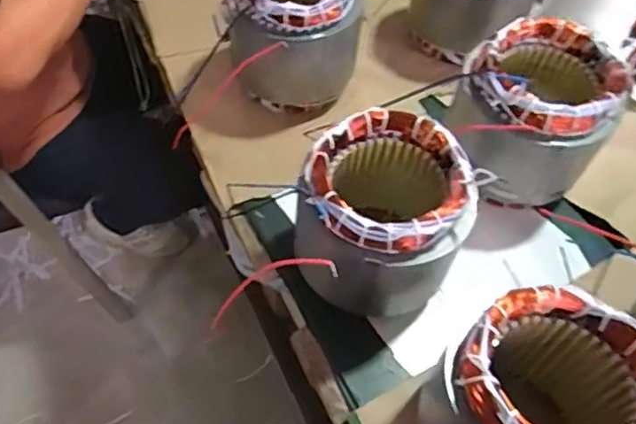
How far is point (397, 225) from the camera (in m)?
0.509
